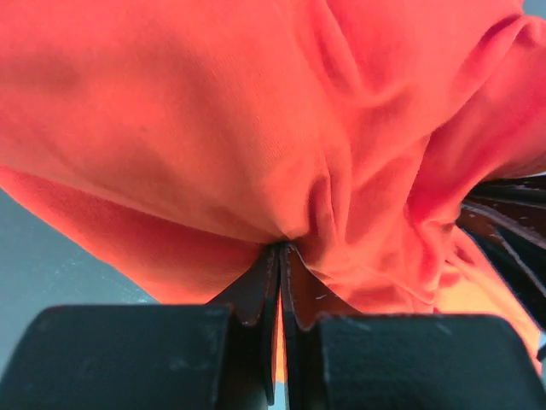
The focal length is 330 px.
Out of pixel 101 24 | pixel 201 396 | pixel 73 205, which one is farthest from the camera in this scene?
pixel 73 205

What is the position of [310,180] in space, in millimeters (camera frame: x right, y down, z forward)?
(11, -8, 114)

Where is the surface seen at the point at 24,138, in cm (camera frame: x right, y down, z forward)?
(-6.5, -1.7, 8.5)

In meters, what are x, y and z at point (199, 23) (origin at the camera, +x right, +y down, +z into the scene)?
(-0.020, -0.046, 0.084)

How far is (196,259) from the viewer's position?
0.12 meters

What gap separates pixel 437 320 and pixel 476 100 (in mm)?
126

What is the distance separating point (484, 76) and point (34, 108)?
0.471 ft

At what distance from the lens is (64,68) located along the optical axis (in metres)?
0.08

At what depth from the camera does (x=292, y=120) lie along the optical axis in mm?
100

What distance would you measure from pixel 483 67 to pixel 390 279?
9.2 cm

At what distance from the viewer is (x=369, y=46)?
10.4 centimetres

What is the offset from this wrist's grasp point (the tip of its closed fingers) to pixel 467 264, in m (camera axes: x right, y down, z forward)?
(0.097, 0.011, 0.021)

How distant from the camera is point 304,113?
10.2 centimetres

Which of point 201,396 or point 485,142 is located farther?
point 485,142

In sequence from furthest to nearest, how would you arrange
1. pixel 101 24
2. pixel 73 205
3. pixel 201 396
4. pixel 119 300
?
pixel 119 300, pixel 73 205, pixel 101 24, pixel 201 396

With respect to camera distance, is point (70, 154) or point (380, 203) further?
point (380, 203)

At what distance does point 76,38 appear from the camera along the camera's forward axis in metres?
0.08

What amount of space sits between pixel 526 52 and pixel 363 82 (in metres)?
0.07

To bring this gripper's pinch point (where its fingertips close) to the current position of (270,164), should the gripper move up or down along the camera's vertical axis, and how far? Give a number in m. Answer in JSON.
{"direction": "up", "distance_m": 0.032}

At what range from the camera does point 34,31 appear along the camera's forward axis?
0.253ft

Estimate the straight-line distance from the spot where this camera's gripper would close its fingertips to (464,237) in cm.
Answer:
9.1

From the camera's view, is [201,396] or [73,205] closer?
[201,396]

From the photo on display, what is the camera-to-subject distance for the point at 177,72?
89 millimetres

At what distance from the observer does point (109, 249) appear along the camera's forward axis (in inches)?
4.29

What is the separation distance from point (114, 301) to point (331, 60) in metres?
0.11

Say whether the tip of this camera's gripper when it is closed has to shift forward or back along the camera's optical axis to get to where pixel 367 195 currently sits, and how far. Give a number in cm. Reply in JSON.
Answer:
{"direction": "back", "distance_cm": 1.9}

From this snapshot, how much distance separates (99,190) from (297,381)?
0.249 ft
